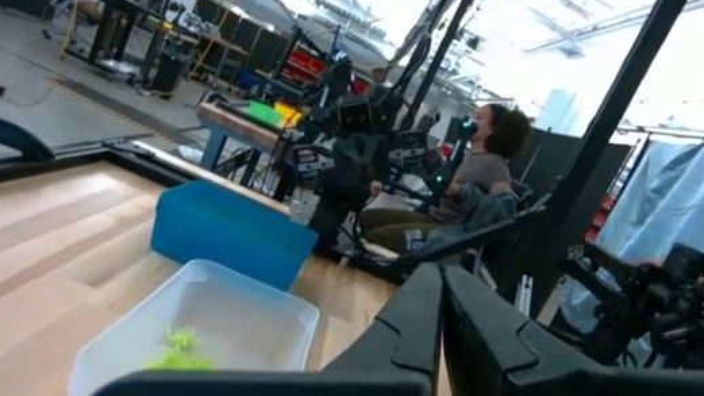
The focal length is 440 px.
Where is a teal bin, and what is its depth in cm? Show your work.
Pixel: (216, 227)
Edges: (157, 206), (301, 265)
Apparent span = √((301 - 157)² + (265 - 206)²) = 156 px
Physical span ≈ 17.7 cm
Distance = focal length × physical span / apparent span = 440 × 17.7 / 156 = 49.9 cm
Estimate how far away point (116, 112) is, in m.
4.064
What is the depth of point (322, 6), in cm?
461.9
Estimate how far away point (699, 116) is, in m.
3.314
